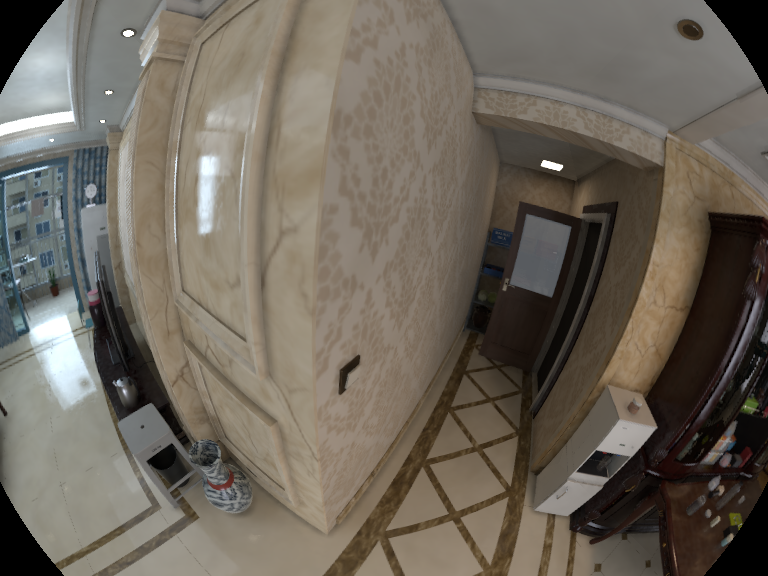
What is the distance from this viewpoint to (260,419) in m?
0.692

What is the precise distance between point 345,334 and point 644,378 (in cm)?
183.5

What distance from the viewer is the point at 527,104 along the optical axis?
3.242 ft

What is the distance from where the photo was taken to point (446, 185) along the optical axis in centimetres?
104.1

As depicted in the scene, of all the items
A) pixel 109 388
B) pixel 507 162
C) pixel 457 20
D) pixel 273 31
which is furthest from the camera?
pixel 507 162

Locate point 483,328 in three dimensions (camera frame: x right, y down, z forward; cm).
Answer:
(151.4, 61.6, 371.7)

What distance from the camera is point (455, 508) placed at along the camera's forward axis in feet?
4.127

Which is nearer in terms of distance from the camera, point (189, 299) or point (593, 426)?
point (189, 299)

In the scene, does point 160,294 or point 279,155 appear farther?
point 160,294

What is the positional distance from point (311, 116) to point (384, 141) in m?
0.203

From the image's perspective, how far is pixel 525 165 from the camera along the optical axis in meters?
2.931

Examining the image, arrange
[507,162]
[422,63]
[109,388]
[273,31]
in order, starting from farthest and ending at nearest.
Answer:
1. [507,162]
2. [109,388]
3. [422,63]
4. [273,31]

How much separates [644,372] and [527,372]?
196.5 centimetres

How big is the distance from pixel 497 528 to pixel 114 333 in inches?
113.44

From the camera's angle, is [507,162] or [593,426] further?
[507,162]

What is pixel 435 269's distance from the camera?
4.075 feet

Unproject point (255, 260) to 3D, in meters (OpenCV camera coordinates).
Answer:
(-0.275, -0.059, 0.506)

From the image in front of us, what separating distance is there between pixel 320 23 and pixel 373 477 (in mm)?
2129

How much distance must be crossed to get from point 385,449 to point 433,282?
3.902ft

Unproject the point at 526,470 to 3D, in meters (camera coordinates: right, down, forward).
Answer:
(1.160, 1.486, 1.518)

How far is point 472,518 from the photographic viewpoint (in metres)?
1.172

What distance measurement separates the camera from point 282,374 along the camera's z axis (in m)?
0.596

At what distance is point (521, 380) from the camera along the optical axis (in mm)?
2686
